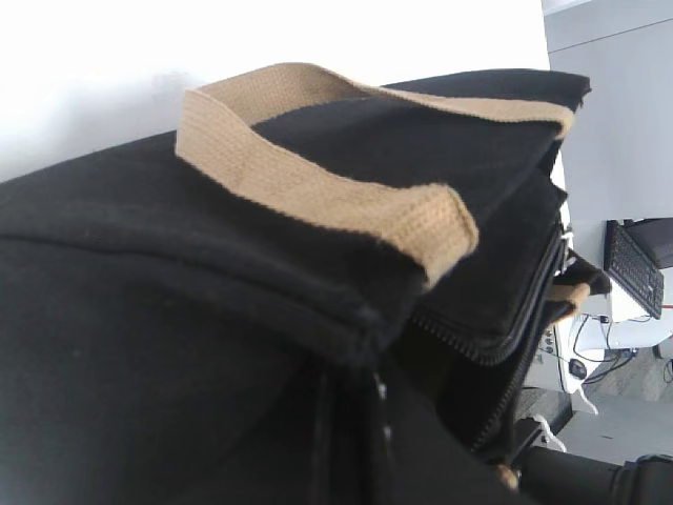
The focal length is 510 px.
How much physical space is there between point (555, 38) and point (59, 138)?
4.023ft

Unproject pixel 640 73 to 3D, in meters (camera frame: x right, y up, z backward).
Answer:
(0.658, 0.359, -1.137)

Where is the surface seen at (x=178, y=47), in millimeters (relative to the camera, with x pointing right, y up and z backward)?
(-89, 105, -288)

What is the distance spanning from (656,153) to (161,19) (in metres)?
1.204

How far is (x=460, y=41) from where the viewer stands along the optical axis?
0.490 metres

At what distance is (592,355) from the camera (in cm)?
206.6

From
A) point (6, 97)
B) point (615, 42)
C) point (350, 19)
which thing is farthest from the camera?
point (615, 42)

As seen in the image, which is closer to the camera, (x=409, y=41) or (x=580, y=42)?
(x=409, y=41)

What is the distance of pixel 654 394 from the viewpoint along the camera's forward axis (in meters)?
3.762

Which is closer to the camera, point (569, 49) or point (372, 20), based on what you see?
point (372, 20)

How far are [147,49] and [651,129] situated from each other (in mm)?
1199

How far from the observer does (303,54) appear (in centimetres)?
35.5

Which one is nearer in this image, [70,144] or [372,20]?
[70,144]

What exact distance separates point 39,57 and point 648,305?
1.680 metres

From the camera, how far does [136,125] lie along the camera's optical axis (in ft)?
0.893

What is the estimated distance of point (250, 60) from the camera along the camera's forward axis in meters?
0.323

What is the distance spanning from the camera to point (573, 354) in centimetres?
206.3

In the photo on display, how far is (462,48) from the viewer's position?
0.493 metres

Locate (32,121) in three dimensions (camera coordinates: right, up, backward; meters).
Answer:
(-0.141, 0.053, -0.238)

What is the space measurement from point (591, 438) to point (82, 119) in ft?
10.048

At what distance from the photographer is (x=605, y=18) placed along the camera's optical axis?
1.135 meters

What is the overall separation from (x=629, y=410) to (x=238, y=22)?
3.467 m

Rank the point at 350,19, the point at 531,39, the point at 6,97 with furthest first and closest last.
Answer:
the point at 531,39 > the point at 350,19 > the point at 6,97
